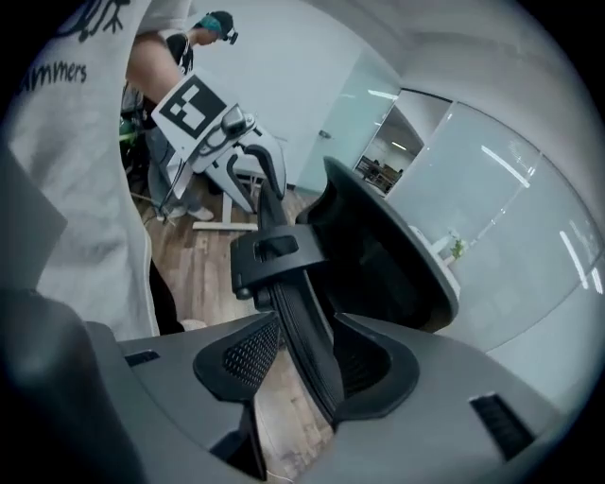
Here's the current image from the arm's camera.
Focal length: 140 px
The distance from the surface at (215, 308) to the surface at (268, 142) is 96.3 cm.
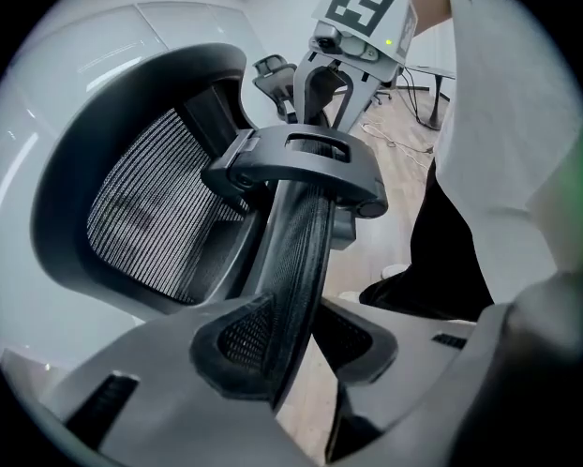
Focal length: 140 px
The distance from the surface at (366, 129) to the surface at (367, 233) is 129.8 cm.
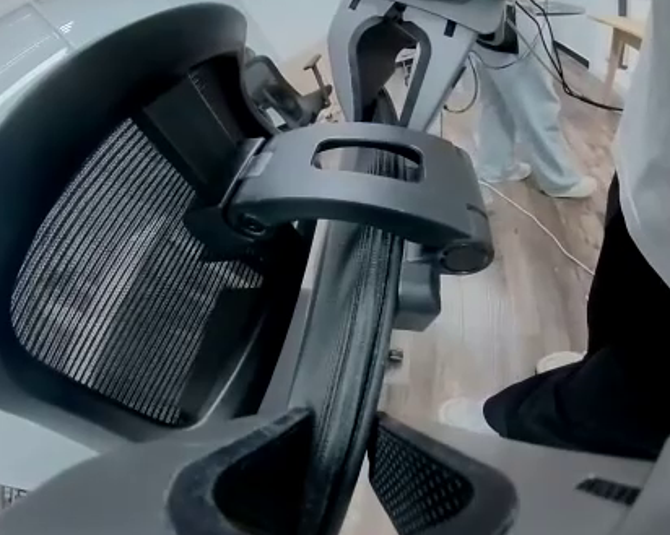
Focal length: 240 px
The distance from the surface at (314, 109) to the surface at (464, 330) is 178.7 cm.
